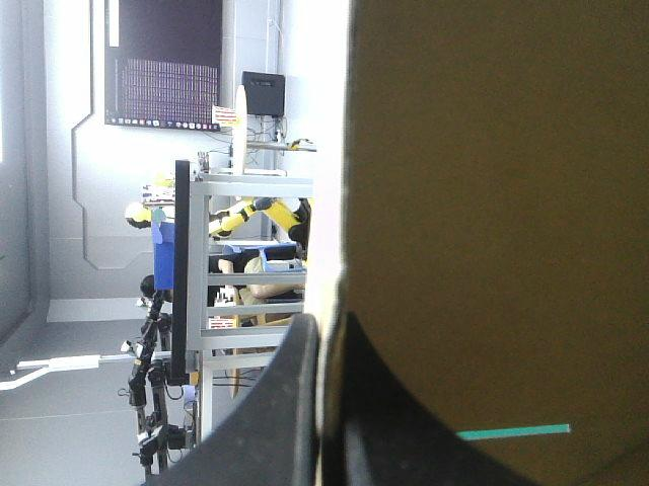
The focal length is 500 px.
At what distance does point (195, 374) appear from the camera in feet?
6.688

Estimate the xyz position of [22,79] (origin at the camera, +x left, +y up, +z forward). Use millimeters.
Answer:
(2633, 1228, 4485)

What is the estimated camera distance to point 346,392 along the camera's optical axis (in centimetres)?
8.3

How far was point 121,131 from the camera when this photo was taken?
478.1 centimetres

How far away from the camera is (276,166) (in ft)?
16.399

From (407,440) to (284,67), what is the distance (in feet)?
17.032

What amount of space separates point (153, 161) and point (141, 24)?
1251mm

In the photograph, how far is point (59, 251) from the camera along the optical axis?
487.2 cm

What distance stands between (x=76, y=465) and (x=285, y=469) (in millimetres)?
3885

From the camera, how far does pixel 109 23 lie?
14.982 ft

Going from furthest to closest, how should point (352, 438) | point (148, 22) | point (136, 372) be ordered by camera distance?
point (148, 22), point (136, 372), point (352, 438)

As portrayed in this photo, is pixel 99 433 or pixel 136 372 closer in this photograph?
pixel 136 372

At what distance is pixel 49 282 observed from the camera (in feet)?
16.115

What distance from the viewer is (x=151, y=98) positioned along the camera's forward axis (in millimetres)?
4772

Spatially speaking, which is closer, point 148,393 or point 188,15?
point 148,393

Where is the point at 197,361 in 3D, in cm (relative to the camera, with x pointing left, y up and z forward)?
(49.3, -58.0, 201.6)

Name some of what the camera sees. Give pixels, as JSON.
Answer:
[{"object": "board", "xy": [488, 201]}]

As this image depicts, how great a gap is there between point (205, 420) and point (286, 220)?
5.471 ft
